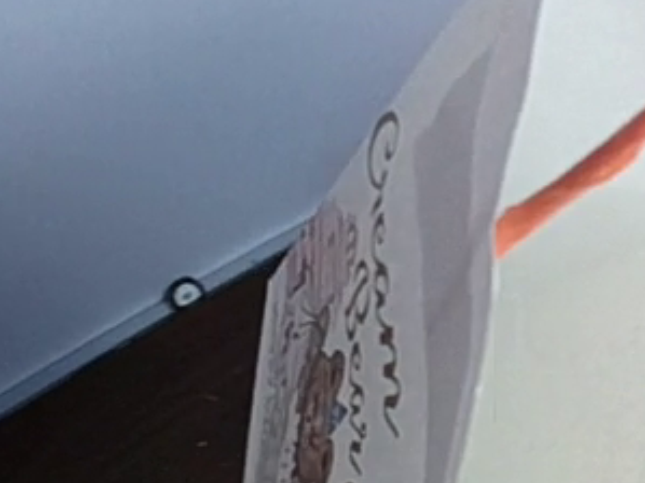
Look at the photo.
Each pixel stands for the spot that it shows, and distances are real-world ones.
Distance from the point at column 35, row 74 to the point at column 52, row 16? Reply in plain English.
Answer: Straight-line distance, the point at column 52, row 16 to the point at column 35, row 74: 1.8 inches.
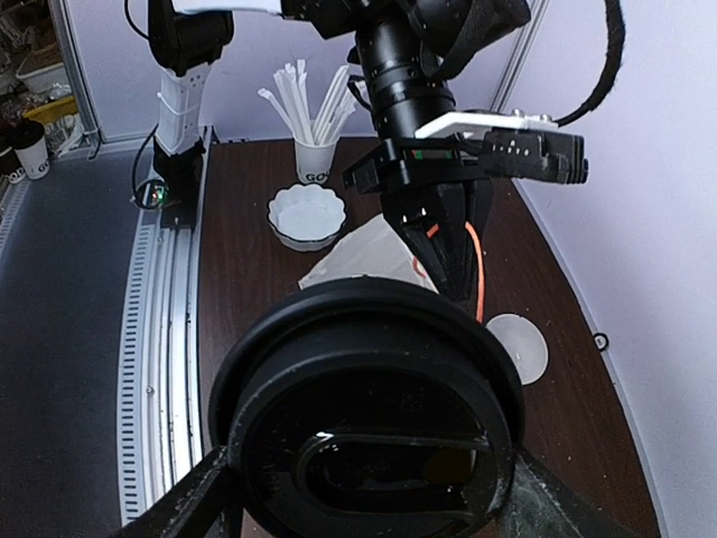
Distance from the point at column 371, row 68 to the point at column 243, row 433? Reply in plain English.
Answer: Straight-line distance, the point at column 243, row 433 to the point at column 371, row 68: 9.4 inches.
